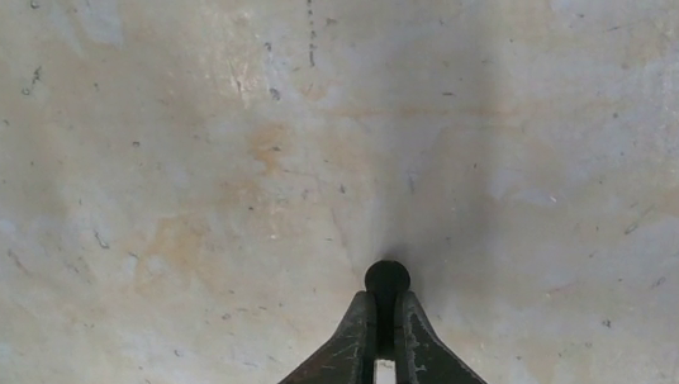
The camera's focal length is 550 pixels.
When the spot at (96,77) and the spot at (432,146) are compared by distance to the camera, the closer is the spot at (432,146).
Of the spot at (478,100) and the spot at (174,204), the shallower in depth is the spot at (478,100).
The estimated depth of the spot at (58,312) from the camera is 20.8 centimeters.
